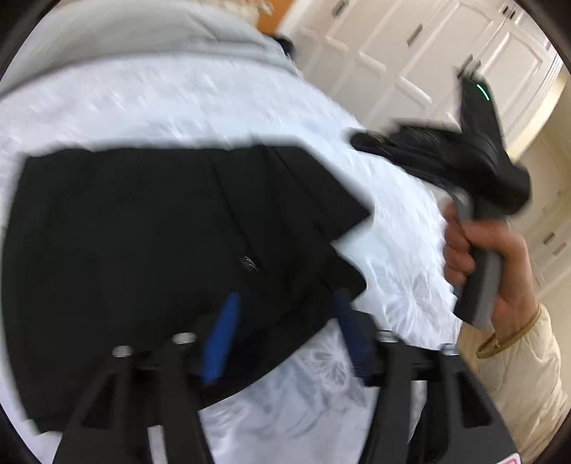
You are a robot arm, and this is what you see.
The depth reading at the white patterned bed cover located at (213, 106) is 341 mm.
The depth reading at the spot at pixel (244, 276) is 176 mm.
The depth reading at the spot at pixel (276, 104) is 484 mm.
